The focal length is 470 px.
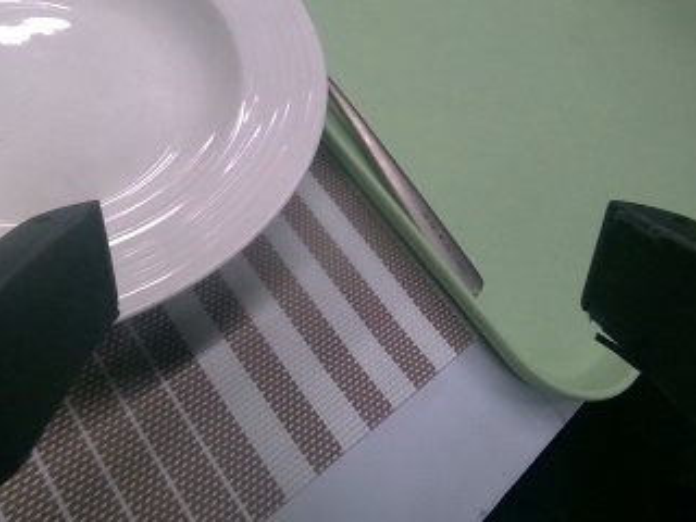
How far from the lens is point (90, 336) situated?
0.074 metres

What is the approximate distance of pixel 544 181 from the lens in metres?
0.232

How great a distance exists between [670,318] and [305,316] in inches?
4.47

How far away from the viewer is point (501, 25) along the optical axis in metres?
0.276

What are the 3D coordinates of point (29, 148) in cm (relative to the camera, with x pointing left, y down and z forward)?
(11.2, -3.9, 15.8)

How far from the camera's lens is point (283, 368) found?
0.515 ft

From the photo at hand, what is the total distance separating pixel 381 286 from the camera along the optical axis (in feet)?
0.597

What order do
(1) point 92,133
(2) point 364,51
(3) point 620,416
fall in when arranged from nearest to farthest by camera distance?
1. (1) point 92,133
2. (3) point 620,416
3. (2) point 364,51

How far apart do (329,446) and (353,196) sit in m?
0.098

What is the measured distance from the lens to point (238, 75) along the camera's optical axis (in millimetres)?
174

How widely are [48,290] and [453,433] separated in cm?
14.0

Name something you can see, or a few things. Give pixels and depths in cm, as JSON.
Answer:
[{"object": "fork", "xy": [403, 183], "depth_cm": 20.5}, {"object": "placemat", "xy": [259, 351], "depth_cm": 15.7}, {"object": "plate", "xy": [79, 131], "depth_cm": 16.6}, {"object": "tray", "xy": [557, 142], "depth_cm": 24.7}]

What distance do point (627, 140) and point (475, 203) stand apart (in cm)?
11.4

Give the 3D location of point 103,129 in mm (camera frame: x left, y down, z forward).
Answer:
(91, -49, 169)

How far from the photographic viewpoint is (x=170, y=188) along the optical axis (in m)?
0.157

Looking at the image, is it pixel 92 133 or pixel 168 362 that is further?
pixel 92 133

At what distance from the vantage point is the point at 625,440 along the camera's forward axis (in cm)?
18.5

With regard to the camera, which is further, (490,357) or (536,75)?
(536,75)
